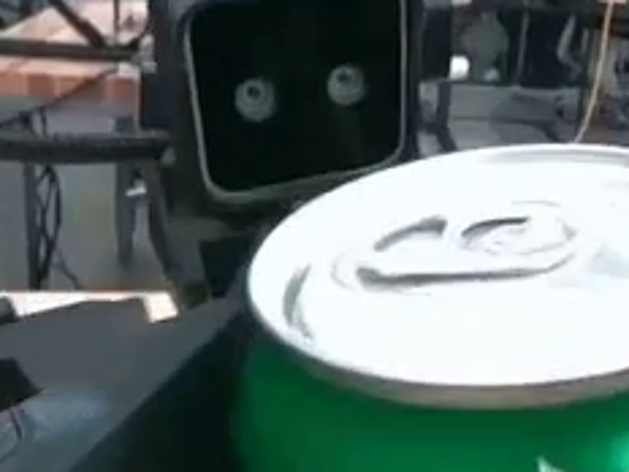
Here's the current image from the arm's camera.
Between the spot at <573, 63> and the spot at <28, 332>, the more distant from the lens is the spot at <573, 63>.
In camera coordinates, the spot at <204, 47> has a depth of 16 cm.
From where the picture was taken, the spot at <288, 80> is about 17 cm away.
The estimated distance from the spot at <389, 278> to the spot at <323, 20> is 9 cm.
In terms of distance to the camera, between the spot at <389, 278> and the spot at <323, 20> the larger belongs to the spot at <323, 20>.
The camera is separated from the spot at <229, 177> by 17 cm.
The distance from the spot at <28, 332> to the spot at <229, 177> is 5 cm.
